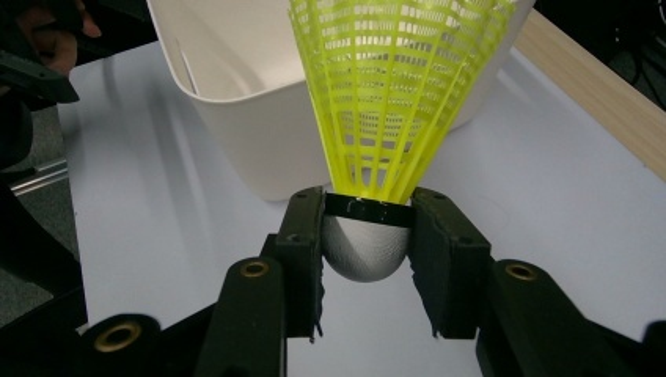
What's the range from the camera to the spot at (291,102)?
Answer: Roughly 0.200 m.
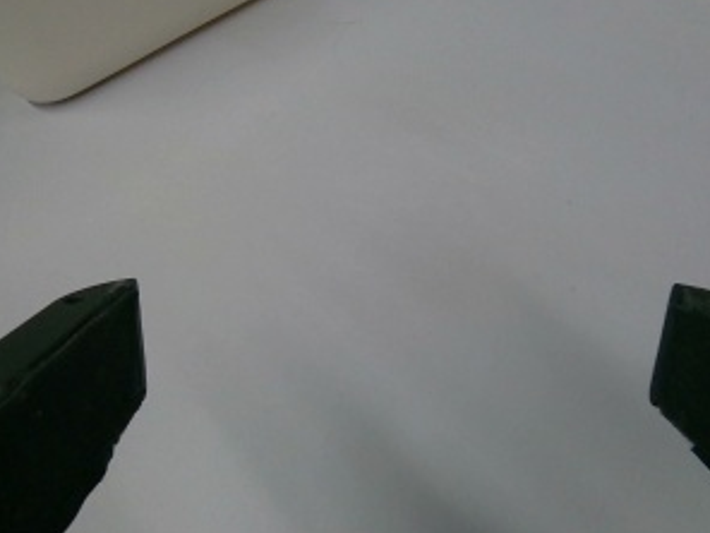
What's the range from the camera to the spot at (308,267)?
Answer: Roughly 0.223 m.
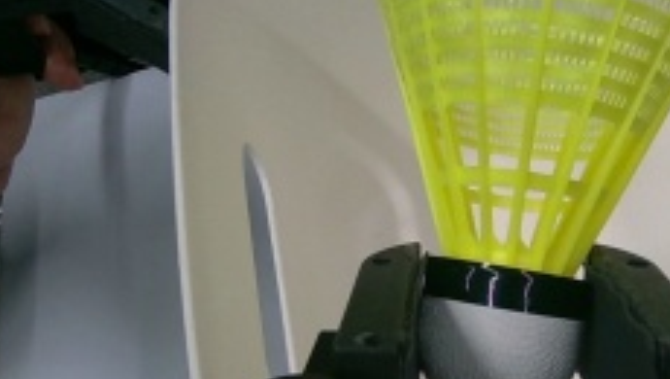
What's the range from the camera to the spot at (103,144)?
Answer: Roughly 0.364 m.
